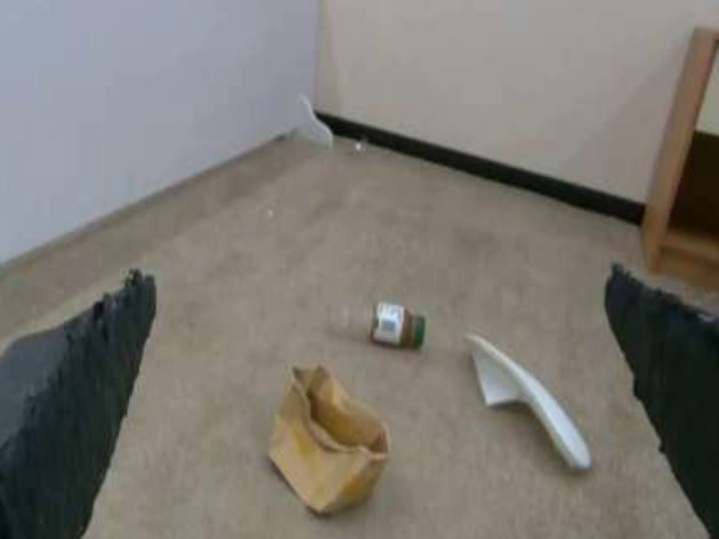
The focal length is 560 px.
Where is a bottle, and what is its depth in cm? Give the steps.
Pixel: (396, 328)
Opposite edges: (372, 321), (424, 330)
Apparent size = sqrt((424 - 372)^2 + (330 - 321)^2) = 53 px
Actual size ≈ 9.1 cm
Distance = focal length * actual size / apparent size = 560 * 9.1 / 53 = 96.2 cm
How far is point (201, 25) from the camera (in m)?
1.36
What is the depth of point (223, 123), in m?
1.52
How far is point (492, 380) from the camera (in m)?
0.90
